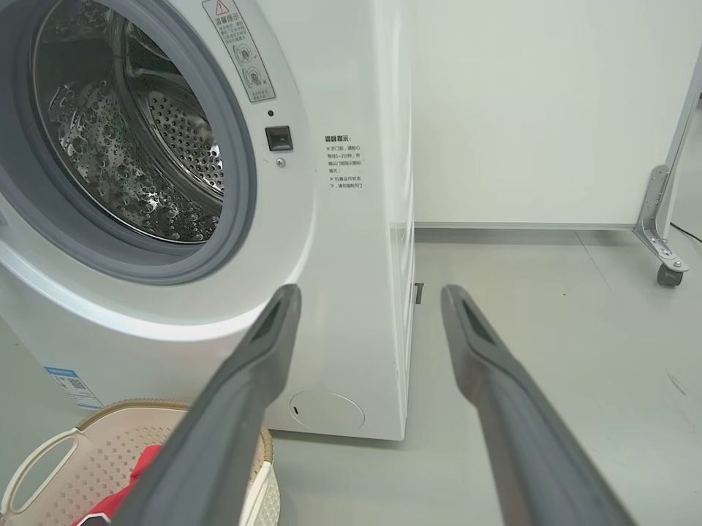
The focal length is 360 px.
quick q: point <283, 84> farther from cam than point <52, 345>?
No.
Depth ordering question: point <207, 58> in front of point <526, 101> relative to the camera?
Yes.
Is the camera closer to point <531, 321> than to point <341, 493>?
No.
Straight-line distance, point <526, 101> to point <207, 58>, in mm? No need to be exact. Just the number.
638
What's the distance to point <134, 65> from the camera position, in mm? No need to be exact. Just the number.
564
